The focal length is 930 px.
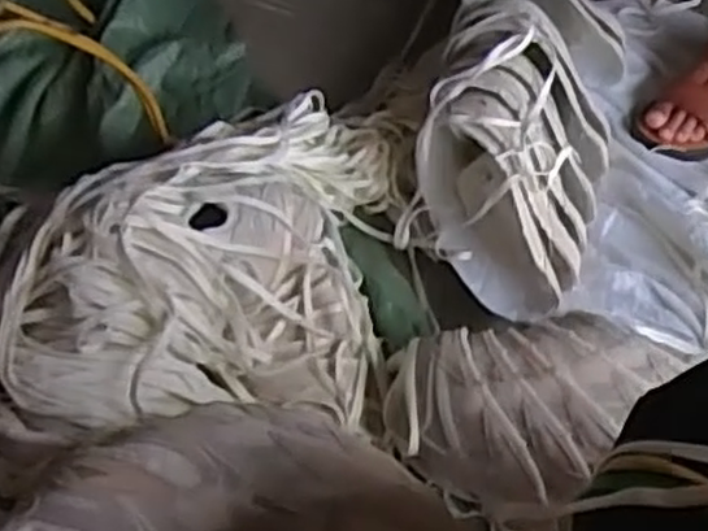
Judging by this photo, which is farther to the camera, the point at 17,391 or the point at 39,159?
the point at 39,159

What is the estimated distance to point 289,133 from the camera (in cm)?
117.9

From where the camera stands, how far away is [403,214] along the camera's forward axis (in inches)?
47.74

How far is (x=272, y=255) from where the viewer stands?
99.5 centimetres

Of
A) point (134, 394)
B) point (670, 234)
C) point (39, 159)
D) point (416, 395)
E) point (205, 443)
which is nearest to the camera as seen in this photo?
point (205, 443)

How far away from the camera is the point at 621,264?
1.102 metres

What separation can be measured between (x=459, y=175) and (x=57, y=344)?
1.657 ft

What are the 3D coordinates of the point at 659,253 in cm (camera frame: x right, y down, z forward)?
(37.6, -1.2, 110.3)

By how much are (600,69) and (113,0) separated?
84.6cm

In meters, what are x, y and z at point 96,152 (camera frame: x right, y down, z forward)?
(-0.392, -0.182, 1.576)

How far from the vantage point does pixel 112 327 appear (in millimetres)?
839

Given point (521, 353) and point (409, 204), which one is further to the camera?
point (409, 204)

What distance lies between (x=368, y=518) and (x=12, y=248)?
1.665 ft

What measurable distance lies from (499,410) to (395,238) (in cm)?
39.6

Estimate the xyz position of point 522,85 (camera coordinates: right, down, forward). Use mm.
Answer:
(202, -218, 1094)

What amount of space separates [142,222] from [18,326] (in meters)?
0.130

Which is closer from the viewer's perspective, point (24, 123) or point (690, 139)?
point (690, 139)

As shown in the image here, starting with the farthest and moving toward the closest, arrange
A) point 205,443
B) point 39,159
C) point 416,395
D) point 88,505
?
point 39,159
point 416,395
point 205,443
point 88,505

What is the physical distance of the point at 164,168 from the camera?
3.479 feet

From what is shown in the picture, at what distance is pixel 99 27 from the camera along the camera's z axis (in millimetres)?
1596

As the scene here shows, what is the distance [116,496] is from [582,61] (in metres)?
0.900

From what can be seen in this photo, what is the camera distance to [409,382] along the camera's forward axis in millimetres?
917

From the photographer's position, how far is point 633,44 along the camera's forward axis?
49.33 inches
